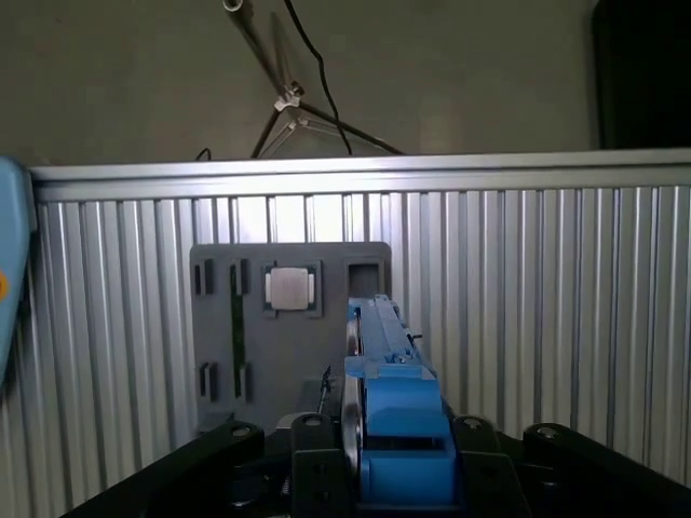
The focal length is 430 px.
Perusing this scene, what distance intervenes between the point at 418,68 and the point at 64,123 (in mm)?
1054

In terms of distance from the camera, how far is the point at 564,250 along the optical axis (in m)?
0.444

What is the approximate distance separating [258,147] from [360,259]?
2.366 ft

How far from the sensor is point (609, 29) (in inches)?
44.65

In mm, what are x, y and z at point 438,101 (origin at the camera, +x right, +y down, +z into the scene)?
(268, -465, 1215)

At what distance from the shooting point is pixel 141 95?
124.6 cm

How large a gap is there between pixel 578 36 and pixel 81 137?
1.481m

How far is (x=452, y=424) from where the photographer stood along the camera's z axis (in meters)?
0.111

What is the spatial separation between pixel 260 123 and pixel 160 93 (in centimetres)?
31.1

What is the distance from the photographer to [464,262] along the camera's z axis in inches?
17.58

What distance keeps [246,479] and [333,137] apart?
109.8 centimetres

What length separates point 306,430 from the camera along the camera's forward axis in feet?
0.347

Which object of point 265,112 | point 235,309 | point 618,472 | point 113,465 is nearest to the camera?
point 618,472

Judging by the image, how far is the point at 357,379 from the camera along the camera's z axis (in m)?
0.128

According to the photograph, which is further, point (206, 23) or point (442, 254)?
point (206, 23)

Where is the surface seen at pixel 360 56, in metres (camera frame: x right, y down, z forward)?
(0.043, -0.591, 1.206)

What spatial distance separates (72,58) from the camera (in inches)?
49.12

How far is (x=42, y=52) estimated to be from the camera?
1.250 metres

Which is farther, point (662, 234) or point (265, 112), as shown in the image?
point (265, 112)

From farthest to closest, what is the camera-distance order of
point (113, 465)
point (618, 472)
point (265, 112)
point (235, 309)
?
1. point (265, 112)
2. point (113, 465)
3. point (235, 309)
4. point (618, 472)

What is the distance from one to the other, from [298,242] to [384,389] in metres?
0.336

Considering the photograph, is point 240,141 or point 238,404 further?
point 240,141

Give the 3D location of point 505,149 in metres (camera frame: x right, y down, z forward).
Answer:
(0.462, -0.332, 1.223)
